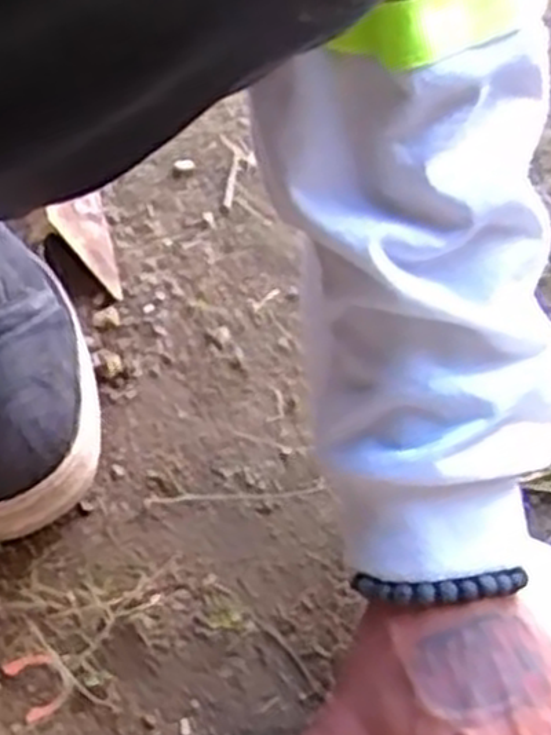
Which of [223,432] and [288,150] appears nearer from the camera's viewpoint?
[288,150]

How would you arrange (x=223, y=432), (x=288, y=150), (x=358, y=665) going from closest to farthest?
1. (x=288, y=150)
2. (x=358, y=665)
3. (x=223, y=432)

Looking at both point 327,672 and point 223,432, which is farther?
point 223,432

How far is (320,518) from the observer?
0.463 meters

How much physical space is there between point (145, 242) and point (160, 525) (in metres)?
0.160

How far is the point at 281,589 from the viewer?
17.36 inches

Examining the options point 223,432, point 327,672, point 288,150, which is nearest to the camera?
point 288,150

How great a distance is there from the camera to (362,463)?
14.61 inches

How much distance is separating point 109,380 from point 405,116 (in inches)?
8.99

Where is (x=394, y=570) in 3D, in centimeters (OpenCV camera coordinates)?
(4.2, 7.2, 36.8)

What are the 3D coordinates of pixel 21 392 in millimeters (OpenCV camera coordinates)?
(-106, 12, 447)

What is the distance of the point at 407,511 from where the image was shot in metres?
0.366

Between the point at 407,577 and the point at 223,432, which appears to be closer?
the point at 407,577

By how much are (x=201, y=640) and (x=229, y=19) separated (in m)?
0.284

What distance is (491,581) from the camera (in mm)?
368

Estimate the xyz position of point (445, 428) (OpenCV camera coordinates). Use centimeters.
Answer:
(5.8, 2.1, 35.9)

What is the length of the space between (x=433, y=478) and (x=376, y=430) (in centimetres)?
2.6

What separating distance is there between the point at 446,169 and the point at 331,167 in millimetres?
35

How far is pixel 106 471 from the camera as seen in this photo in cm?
47.6

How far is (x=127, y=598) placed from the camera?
434 mm

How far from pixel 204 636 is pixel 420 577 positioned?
108 mm

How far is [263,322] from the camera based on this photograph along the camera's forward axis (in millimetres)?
524

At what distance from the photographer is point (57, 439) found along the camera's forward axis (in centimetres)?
44.3
